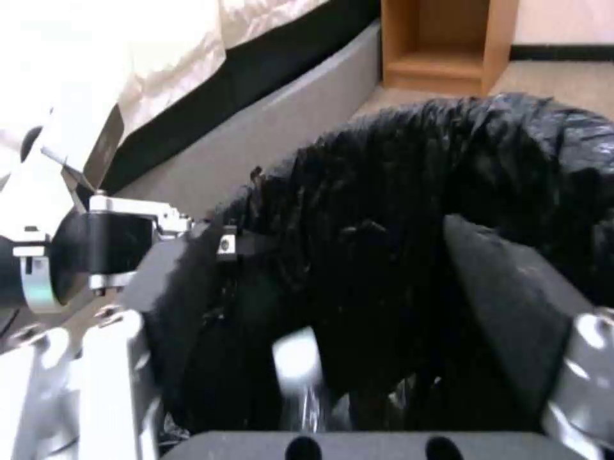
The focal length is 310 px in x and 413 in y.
Range to the spot at (x=427, y=31)? Report lengths in inches. Return JSON. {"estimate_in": 54.5}
From where the camera sits, does the spot at (x=283, y=241) lie nearer than the spot at (x=187, y=24)? Return JSON. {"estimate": true}
How much greater is the camera distance to the spot at (x=254, y=130) than to the spot at (x=521, y=109)? Report lengths in inches. Return JSON. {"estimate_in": 30.3}
What's the depth of the spot at (x=141, y=107) in this frame? Report lengths in inches. Return JSON. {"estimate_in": 25.7}
From this vantage point, how far off is the spot at (x=177, y=73)? Report lengths in inches. Return JSON. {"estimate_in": 27.0}
Could you tell me how far apart the spot at (x=254, y=130) and the spot at (x=141, y=107) really are? Report lengths in inches. Return JSON. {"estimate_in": 12.7}
Give me the direct distance from the spot at (x=187, y=24) to the spot at (x=427, y=31). Report lengths in inches. Return JSON. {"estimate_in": 43.8}
